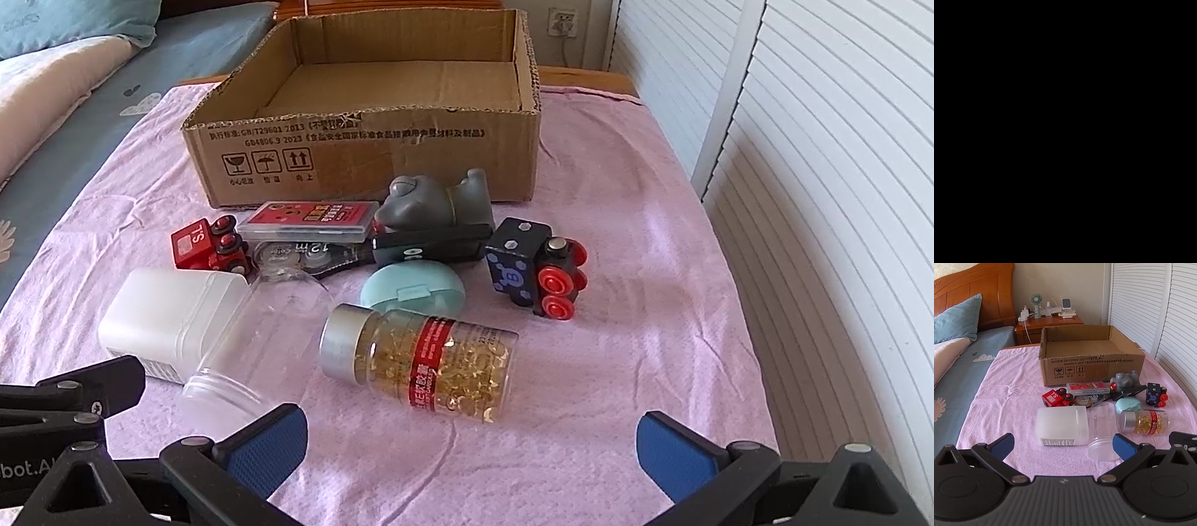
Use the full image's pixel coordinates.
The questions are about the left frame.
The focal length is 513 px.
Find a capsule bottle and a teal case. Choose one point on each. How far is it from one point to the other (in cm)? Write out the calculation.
Capsule bottle: pixel (422, 355), depth ≈ 22.7 cm
Teal case: pixel (412, 289), depth ≈ 28.1 cm
Gap in the image plane ≈ 3.1 cm
Depth gap = 28.1 - 22.7 = 5.4 cm
Total distance = √(gap in the image plane² + depth gap²) = √(3.1² + 5.4²) = 6.2 cm
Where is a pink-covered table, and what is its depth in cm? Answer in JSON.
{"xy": [628, 248], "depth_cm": 33.6}
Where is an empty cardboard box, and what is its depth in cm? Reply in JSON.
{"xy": [367, 144], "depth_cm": 32.1}
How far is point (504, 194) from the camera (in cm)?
35.3
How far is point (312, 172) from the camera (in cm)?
33.8
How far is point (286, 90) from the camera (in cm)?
46.2
